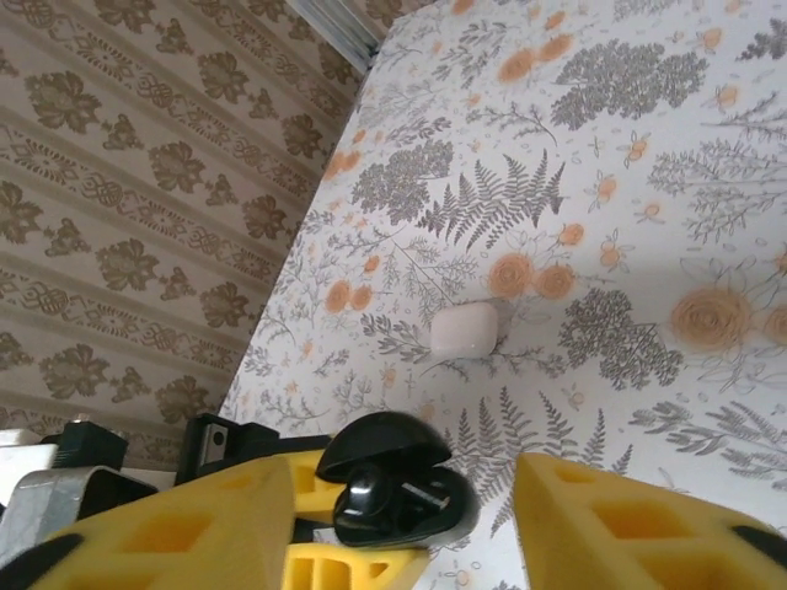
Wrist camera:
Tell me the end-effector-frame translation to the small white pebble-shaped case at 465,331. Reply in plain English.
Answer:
Move the gripper 5.4 centimeters right, 11.4 centimeters down and 26.1 centimeters forward.
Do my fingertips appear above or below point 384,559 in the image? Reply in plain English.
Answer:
In the image, the fingertips are above point 384,559.
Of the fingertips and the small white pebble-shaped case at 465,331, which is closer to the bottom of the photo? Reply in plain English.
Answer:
The fingertips are closer to the bottom edge than the small white pebble-shaped case at 465,331.
